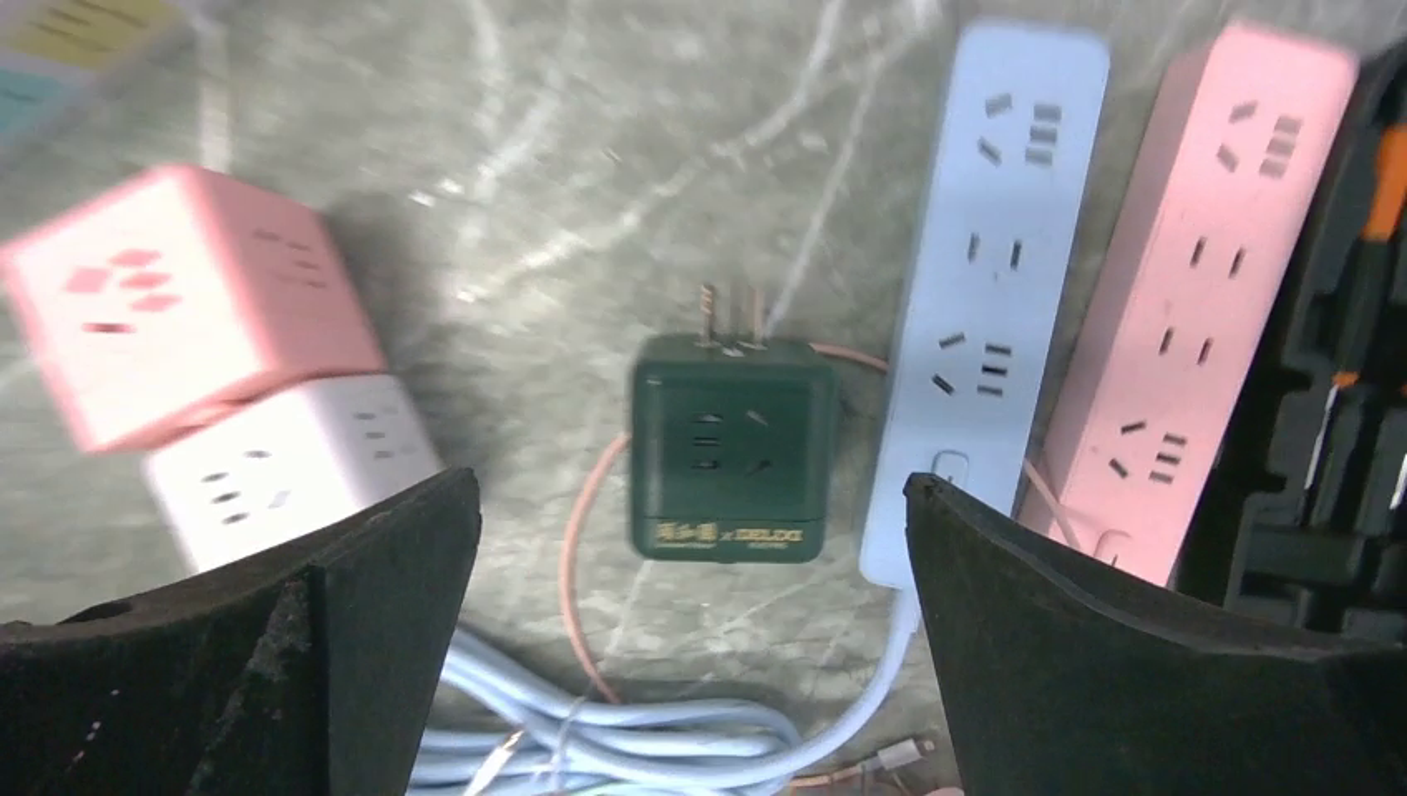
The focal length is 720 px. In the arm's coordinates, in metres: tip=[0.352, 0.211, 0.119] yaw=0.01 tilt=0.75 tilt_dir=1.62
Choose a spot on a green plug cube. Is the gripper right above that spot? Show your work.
Green plug cube: pixel (732, 445)
Spot straight below the gripper: (702, 442)
Gap right in the picture ~ 0.008 m
Gap up in the picture ~ 0.000 m
Picture right, in the arm's axes = (cos(yaw), sin(yaw)) = (cos(0.01), sin(0.01)) = (1.000, 0.010)
Picture up, in the arm's axes = (-sin(yaw), cos(yaw)) = (-0.010, 1.000)
Move = gap right * picture right + gap up * picture up = 0.008 * (1.000, 0.010) + 0.000 * (-0.010, 1.000) = (0.008, 0.000) m
Target = tip + move = (0.352, 0.211) + (0.008, 0.000) = (0.360, 0.211) m
Distance to move = sqrt(0.008**2 + 0.000**2) = 0.008 m
Lined up (within 0.02 m)? 0.008 < 0.02, so yes
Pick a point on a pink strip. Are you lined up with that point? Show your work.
Pink strip: pixel (1198, 282)
Spot straight below the gripper: (702, 442)
Gap right in the picture ~ 0.149 m
Gap up in the picture ~ 0.044 m
Picture right, in the arm's axes = (cos(yaw), sin(yaw)) = (cos(0.01), sin(0.01)) = (1.000, 0.010)
Picture up, in the arm's axes = (-sin(yaw), cos(yaw)) = (-0.010, 1.000)
Move = gap right * picture right + gap up * picture up = 0.149 * (1.000, 0.010) + 0.044 * (-0.010, 1.000) = (0.149, 0.045) m
Target = tip + move = (0.352, 0.211) + (0.149, 0.045) = (0.501, 0.256) m
Distance to move = sqrt(0.149**2 + 0.045**2) = 0.156 m
Lined up (within 0.02 m)? 0.156 >= 0.02, so no
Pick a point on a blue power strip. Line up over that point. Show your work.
Blue power strip: pixel (986, 282)
Spot straight below the gripper: (702, 442)
Gap right in the picture ~ 0.083 m
Gap up in the picture ~ 0.043 m
Picture right, in the arm's axes = (cos(yaw), sin(yaw)) = (cos(0.01), sin(0.01)) = (1.000, 0.010)
Picture up, in the arm's axes = (-sin(yaw), cos(yaw)) = (-0.010, 1.000)
Move = gap right * picture right + gap up * picture up = 0.083 * (1.000, 0.010) + 0.043 * (-0.010, 1.000) = (0.083, 0.044) m
Target = tip + move = (0.352, 0.211) + (0.083, 0.044) = (0.435, 0.255) m
Distance to move = sqrt(0.083**2 + 0.044**2) = 0.094 m
Already lined up (within 0.02 m)? 0.094 >= 0.02, so no
